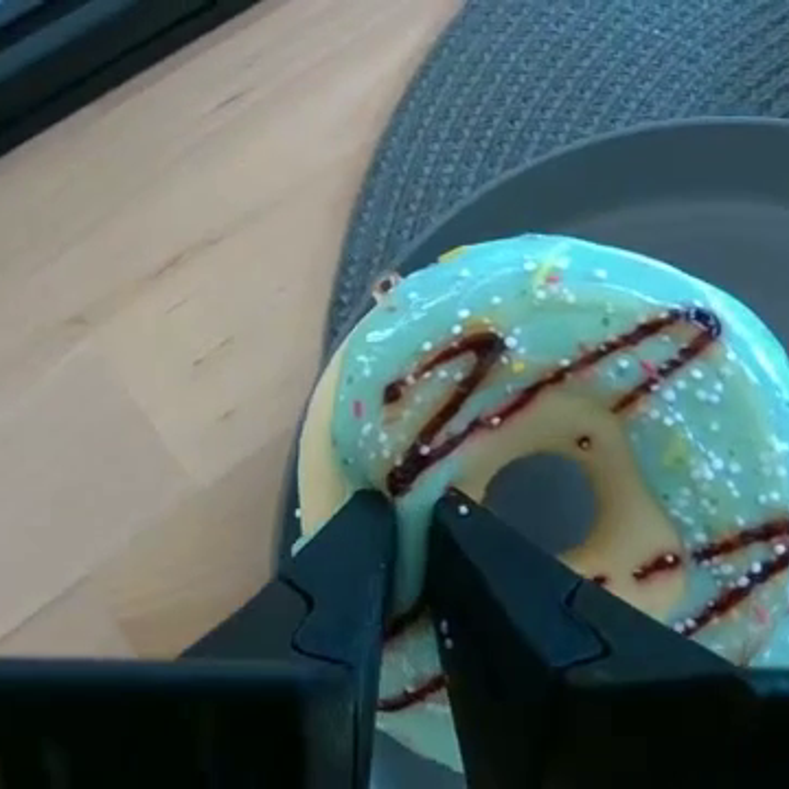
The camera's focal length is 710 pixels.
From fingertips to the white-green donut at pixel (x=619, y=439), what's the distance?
~3.4 centimetres
